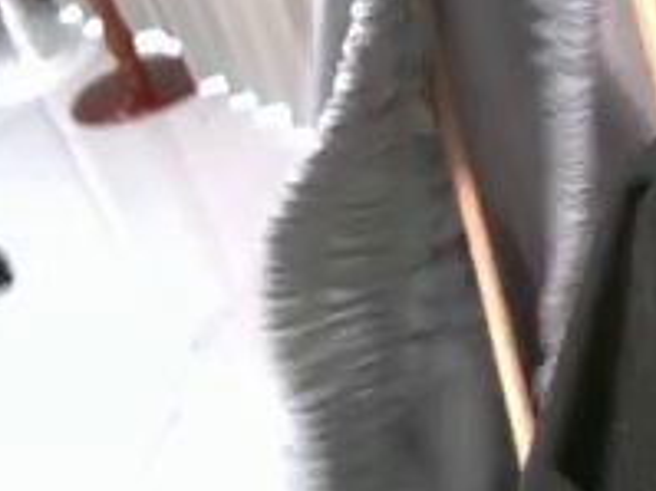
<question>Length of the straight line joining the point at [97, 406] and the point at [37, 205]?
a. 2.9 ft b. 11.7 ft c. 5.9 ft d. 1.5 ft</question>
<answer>a.</answer>
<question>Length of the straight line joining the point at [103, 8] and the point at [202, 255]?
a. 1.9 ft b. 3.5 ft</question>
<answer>b.</answer>
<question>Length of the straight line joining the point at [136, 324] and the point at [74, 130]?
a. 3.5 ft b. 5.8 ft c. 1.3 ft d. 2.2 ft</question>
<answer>a.</answer>
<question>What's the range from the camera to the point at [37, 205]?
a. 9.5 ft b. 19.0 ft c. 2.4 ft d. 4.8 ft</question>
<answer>a.</answer>
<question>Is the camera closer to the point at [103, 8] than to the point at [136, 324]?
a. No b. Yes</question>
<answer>a.</answer>
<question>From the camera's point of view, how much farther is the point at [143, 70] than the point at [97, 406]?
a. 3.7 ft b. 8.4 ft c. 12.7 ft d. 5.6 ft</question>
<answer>a.</answer>
